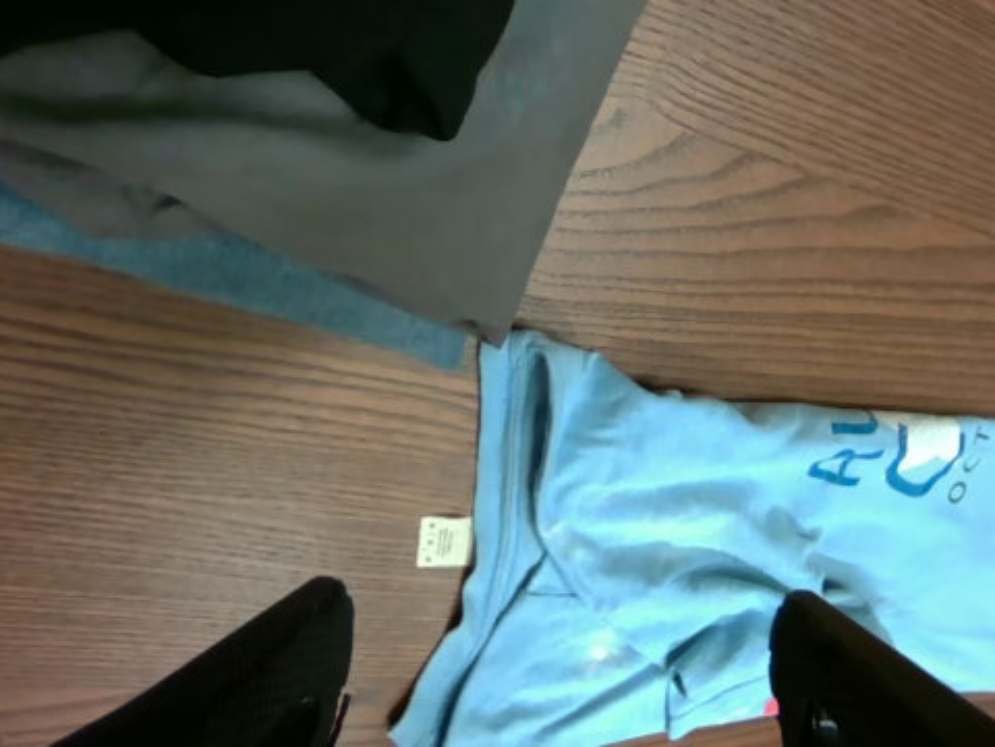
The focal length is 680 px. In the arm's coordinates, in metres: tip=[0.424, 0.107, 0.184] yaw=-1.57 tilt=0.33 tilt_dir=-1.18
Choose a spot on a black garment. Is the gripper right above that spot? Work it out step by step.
Black garment: pixel (394, 52)
Spot straight below the gripper: (425, 324)
Gap right in the picture ≈ -0.010 m
Gap up in the picture ≈ 0.082 m
Picture right, in the arm's axes = (cos(yaw), sin(yaw)) = (cos(-1.57), sin(-1.57)) = (0.001, -1.000)
Picture up, in the arm's axes = (-sin(yaw), cos(yaw)) = (1.000, 0.001)
Move = gap right · picture right + gap up · picture up = -0.010 · (0.001, -1.000) + 0.082 · (1.000, 0.001) = (0.082, 0.010) m
Goal = tip + move = (0.424, 0.107) + (0.082, 0.010) = (0.506, 0.117) m
Length of the move = √(0.082² + 0.010²) = 0.083 m
Lined up (within 0.02 m)? 0.083 ≥ 0.02, so no
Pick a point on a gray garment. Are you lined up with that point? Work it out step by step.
Gray garment: pixel (413, 214)
Spot straight below the gripper: (425, 324)
Gap right in the picture ≈ -0.005 m
Gap up in the picture ≈ 0.043 m
Picture right, in the arm's axes = (cos(yaw), sin(yaw)) = (cos(-1.57), sin(-1.57)) = (0.001, -1.000)
Picture up, in the arm's axes = (-sin(yaw), cos(yaw)) = (1.000, 0.001)
Move = gap right · picture right + gap up · picture up = -0.005 · (0.001, -1.000) + 0.043 · (1.000, 0.001) = (0.043, 0.005) m
Goal = tip + move = (0.424, 0.107) + (0.043, 0.005) = (0.467, 0.112) m
Length of the move = √(0.043² + 0.005²) = 0.043 m
Lined up (within 0.02 m)? 0.043 ≥ 0.02, so no
